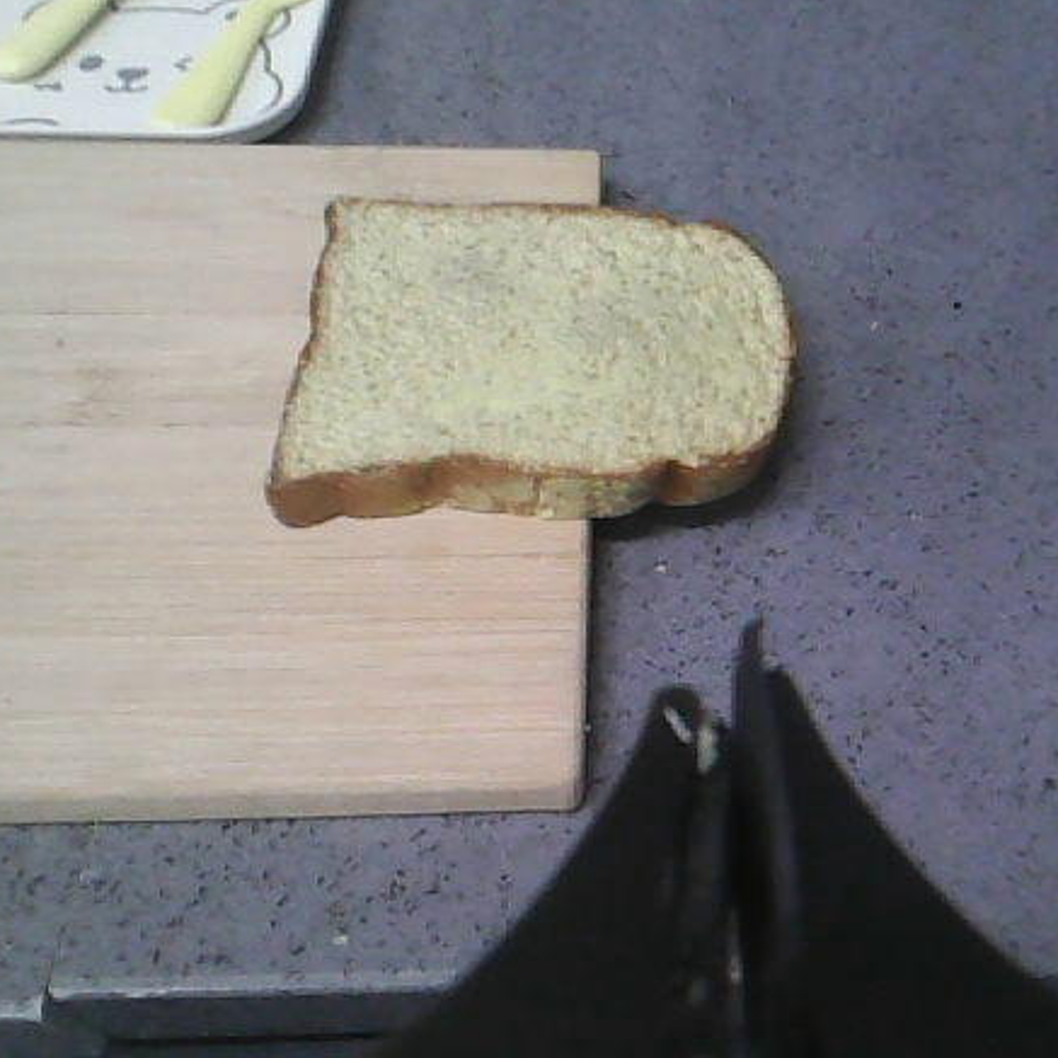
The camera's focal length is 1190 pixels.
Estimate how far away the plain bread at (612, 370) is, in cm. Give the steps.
Real size ≈ 14.0 cm
Opposite edges: (299, 362), (793, 375)
Apparent size = √((793 - 299)² + (375 - 362)²) = 494 px
Distance from the camera = focal length · real size / apparent size = 1190 · 14.0 / 494 = 33.7 cm
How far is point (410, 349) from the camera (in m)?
0.340
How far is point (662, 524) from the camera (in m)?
0.348
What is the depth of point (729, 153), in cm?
45.9
